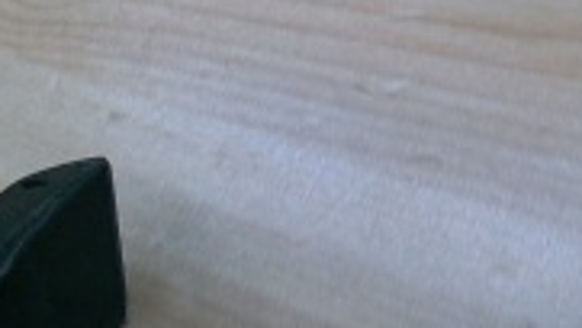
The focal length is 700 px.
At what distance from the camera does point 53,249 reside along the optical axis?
76 mm

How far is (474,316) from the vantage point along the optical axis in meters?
0.098

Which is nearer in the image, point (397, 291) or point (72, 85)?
point (397, 291)

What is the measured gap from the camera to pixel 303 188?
109 millimetres

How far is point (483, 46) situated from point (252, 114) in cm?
4.1

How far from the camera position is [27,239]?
0.072 m

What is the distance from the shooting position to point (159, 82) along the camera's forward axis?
12.0 centimetres

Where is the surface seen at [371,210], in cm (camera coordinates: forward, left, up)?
(10.6, -1.3, -0.7)

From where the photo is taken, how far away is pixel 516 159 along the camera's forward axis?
0.355 feet

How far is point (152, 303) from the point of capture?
0.103 metres

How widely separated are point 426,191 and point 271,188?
0.024m

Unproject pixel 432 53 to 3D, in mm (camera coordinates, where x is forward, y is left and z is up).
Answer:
(119, -25, 19)

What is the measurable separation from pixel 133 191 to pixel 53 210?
3.5 centimetres

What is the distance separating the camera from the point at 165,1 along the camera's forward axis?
0.419 ft

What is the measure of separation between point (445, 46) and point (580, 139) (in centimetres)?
2.8

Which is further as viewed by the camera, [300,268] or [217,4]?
[217,4]

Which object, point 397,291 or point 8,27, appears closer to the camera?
point 397,291

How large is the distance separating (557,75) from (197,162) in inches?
2.42

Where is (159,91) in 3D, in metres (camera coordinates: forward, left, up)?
(0.119, 0.022, 0.012)

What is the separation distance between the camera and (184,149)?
0.114 meters
